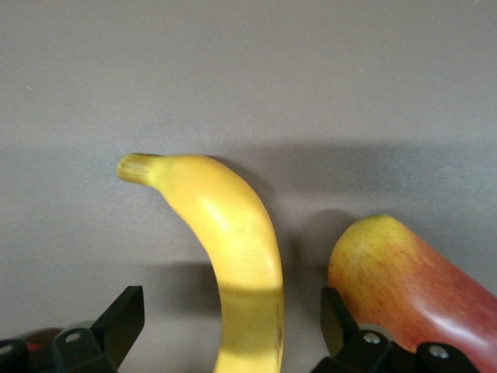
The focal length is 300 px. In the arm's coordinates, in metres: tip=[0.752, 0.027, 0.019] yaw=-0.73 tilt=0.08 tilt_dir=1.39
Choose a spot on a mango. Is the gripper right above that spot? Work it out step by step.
Mango: at (411, 287)
Going straight down, the gripper lands at: (232, 303)
Error right in the image ≈ 0.083 m
Error up in the image ≈ 0.018 m
Image right, in the arm's axes = (cos(yaw), sin(yaw)) = (cos(-0.73), sin(-0.73)) = (0.745, -0.667)
Image up, in the arm's axes = (-sin(yaw), cos(yaw)) = (0.667, 0.745)
Move = error right × image right + error up × image up = 0.083 × (0.745, -0.667) + 0.018 × (0.667, 0.745) = (0.074, -0.042) m
Goal = tip + move = (0.752, 0.027) + (0.074, -0.042) = (0.826, -0.015) m
Length of the move = √(0.074² + (-0.042)²) = 0.085 m
Lined up (within 0.02 m)? 0.085 ≥ 0.02, so no
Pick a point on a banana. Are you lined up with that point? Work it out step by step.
Banana: at (234, 249)
Going straight down, the gripper lands at: (232, 303)
Error right in the image ≈ 0.004 m
Error up in the image ≈ 0.034 m
Image right, in the arm's axes = (cos(yaw), sin(yaw)) = (cos(-0.73), sin(-0.73)) = (0.745, -0.667)
Image up, in the arm's axes = (-sin(yaw), cos(yaw)) = (0.667, 0.745)
Move = error right × image right + error up × image up = 0.004 × (0.745, -0.667) + 0.034 × (0.667, 0.745) = (0.026, 0.023) m
Goal = tip + move = (0.752, 0.027) + (0.026, 0.023) = (0.778, 0.050) m
Length of the move = √(0.026² + 0.023²) = 0.035 m
Lined up (within 0.02 m)? 0.035 ≥ 0.02, so no
